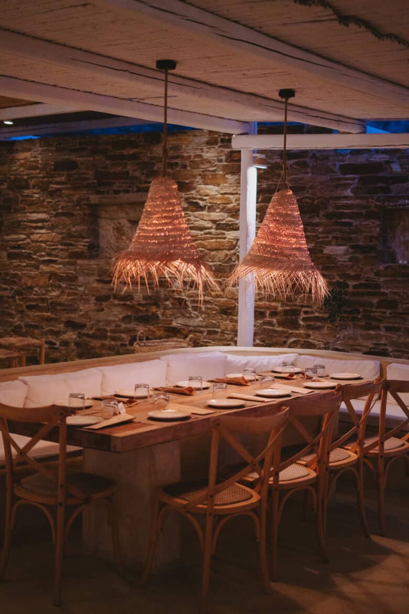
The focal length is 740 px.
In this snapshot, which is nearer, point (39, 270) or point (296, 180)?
point (296, 180)

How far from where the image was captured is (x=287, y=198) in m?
5.02

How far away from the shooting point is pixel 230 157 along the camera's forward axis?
874 centimetres

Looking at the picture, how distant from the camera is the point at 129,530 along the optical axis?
13.0ft

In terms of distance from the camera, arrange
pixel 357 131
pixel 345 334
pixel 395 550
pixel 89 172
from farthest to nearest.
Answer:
1. pixel 89 172
2. pixel 345 334
3. pixel 357 131
4. pixel 395 550

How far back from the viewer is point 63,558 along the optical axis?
11.8 ft

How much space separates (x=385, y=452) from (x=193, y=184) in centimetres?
503

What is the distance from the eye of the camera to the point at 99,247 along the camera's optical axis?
9883 mm

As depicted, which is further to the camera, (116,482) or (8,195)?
(8,195)

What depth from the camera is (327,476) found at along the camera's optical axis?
429 cm

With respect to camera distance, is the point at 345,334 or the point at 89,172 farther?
the point at 89,172

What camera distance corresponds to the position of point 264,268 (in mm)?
4844

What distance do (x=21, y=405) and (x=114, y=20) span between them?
259 centimetres

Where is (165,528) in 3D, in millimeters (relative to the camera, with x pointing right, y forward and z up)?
(-205, 3934, -1179)

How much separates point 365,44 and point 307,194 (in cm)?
430

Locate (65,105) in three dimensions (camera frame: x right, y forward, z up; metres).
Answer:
(-1.04, 5.51, 1.50)

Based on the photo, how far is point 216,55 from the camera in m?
4.16

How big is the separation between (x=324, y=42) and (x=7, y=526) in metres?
3.05

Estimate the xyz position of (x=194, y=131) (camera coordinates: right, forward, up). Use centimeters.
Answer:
(-12, 895, 212)

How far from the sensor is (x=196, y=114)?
6.45 m

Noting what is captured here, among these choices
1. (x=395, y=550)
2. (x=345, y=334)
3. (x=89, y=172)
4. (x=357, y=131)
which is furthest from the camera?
(x=89, y=172)

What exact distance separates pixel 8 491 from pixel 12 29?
7.83ft

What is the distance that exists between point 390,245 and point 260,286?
11.2 feet
